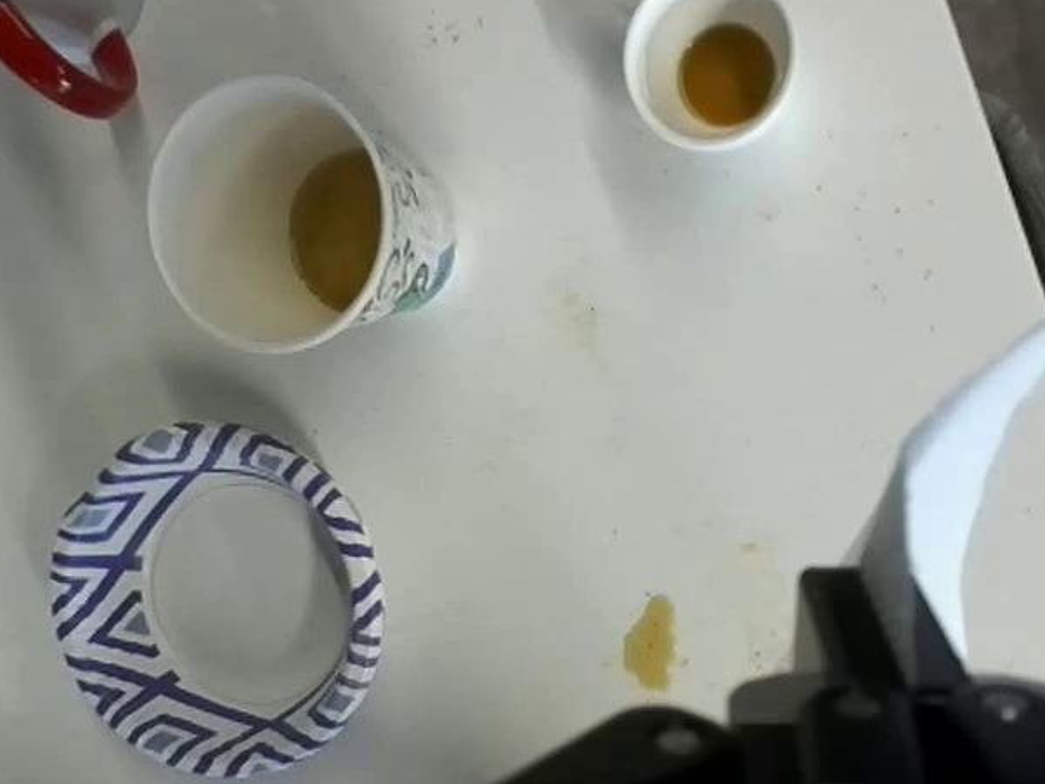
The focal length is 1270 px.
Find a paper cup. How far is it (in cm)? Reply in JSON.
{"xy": [293, 221], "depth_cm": 49.8}
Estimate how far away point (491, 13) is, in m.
0.499
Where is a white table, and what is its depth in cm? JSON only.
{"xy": [543, 483], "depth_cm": 52.8}
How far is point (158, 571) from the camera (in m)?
0.564
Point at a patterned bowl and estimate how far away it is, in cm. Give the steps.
Position in the image: (215, 599)
Endpoints: (137, 439), (297, 760)
Size in the image = sqrt((297 - 137)^2 + (760 - 439)^2) = 359 px
Actual size ≈ 14.8 cm
Depth = focal length * actual size / size in the image = 1270 * 14.8 / 359 = 52.4 cm
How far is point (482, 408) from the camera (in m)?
0.527
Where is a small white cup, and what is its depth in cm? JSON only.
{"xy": [711, 56], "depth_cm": 48.0}
